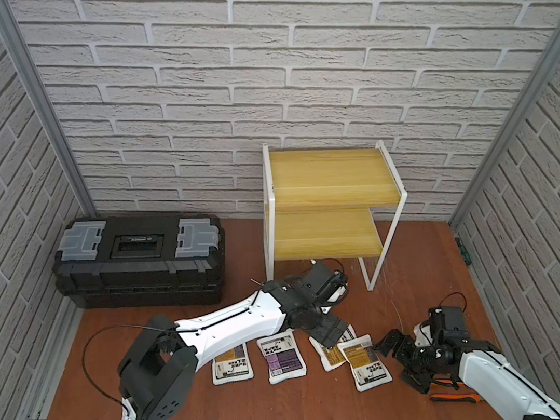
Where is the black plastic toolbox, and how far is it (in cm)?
(100, 260), 90.4 cm
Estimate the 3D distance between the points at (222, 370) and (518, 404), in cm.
59.6
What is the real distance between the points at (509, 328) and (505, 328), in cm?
1.9
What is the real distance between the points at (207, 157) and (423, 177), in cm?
64.9
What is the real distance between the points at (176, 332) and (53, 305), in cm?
69.3
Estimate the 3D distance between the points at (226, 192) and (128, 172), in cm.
29.5
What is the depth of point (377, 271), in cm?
99.4
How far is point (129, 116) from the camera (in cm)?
98.4
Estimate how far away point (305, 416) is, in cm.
85.3
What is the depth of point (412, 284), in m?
1.08
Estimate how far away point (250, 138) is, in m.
1.04
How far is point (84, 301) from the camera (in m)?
0.99
